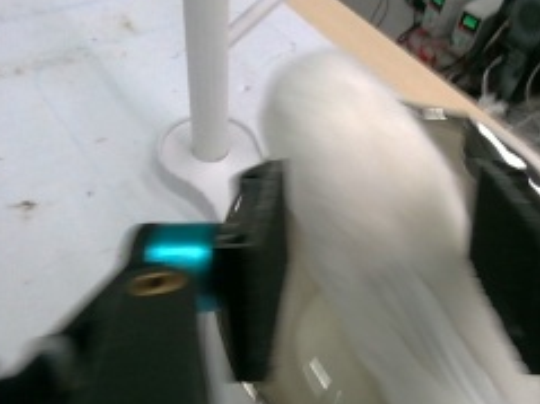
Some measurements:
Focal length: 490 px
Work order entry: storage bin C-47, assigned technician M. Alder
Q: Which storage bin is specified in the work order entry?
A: C-47
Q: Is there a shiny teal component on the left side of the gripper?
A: Yes, there is.
Q: From the camera, how far is point (493, 217)?
A: 3.8 inches
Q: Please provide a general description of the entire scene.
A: A black gripper with a shiny teal part is positioned around a soft, white, blurred object above a glossy container. A white pole on a rounded base stands on a pale, marked surface behind it. Electronic equipment with green lights and cables is visible in the upper right corner.
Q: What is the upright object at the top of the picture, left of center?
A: A white pole on a base
Q: Estimate the camera's range to the white fluffy wad near (371, 172).
A: 4.3 inches
